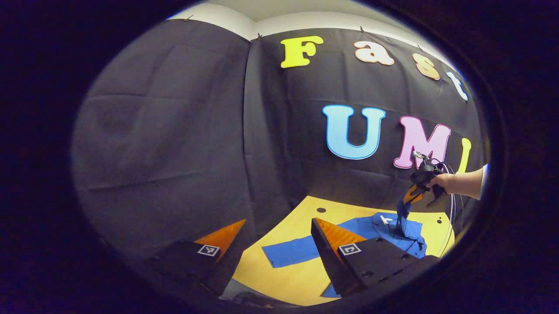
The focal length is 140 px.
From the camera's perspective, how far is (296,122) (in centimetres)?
74.0

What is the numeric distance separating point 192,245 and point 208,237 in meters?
0.026

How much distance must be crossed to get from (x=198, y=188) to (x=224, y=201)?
0.183 m

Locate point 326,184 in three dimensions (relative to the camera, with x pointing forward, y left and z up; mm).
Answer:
(750, -269, -152)

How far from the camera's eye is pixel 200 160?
1.947ft

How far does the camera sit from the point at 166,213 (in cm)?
44.1

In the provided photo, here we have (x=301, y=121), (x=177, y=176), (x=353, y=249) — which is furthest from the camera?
(x=301, y=121)

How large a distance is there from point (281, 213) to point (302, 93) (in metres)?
0.889

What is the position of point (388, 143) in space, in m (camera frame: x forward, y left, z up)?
(0.534, -0.545, 0.096)

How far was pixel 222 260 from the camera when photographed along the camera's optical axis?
0.207 ft

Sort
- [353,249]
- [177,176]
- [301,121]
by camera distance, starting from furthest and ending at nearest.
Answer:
[301,121] > [177,176] > [353,249]

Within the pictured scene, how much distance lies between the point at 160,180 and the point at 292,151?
0.709 metres

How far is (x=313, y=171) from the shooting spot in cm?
77.0

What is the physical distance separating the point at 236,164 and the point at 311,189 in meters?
0.463

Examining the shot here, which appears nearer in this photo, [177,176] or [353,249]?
[353,249]

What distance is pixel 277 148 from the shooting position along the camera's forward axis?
832 mm

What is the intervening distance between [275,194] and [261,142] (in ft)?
1.309

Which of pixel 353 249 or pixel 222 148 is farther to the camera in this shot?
pixel 222 148

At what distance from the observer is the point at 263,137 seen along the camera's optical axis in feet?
2.696

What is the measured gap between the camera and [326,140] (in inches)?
26.96

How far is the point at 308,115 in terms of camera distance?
2.300 ft

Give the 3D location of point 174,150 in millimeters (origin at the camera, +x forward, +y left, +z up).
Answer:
(491, 463, 50)
